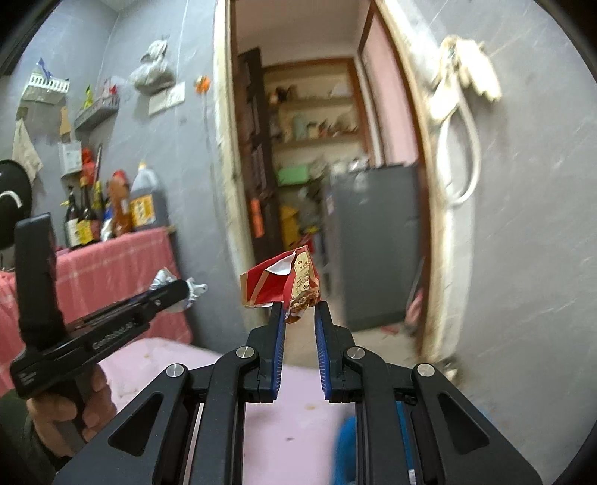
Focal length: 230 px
The spot at pixel (326, 285): more than 9 feet from the lens or not? no
I'd like the distance from the camera to the spot at pixel (430, 218). I need it in feet. Answer in a sentence. From the lens, the spot at pixel (430, 218) is about 2.4 feet away.
Point to a white hose. (462, 157)
